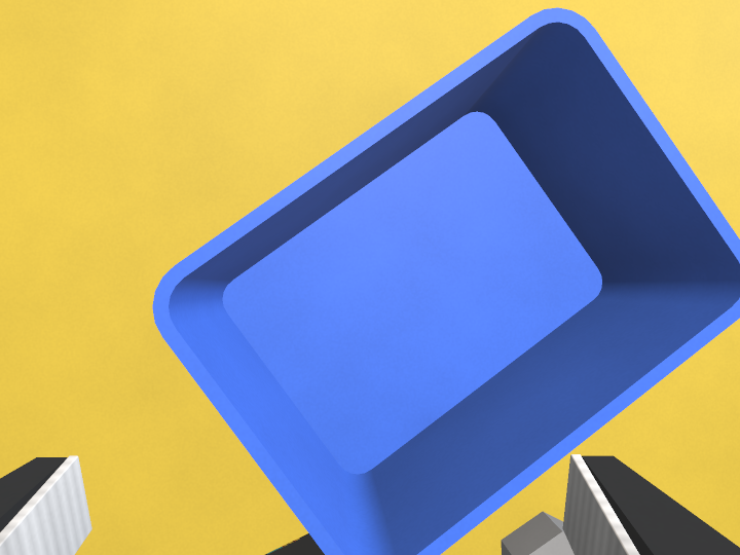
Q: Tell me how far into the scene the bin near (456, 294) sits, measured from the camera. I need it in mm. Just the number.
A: 156
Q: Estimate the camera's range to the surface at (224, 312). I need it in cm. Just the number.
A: 14.7
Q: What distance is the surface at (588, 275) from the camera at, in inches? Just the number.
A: 6.3
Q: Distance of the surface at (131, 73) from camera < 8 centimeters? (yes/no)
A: no
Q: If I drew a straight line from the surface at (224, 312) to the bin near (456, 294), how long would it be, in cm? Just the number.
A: 6.5
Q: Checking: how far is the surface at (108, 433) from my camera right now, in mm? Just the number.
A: 150
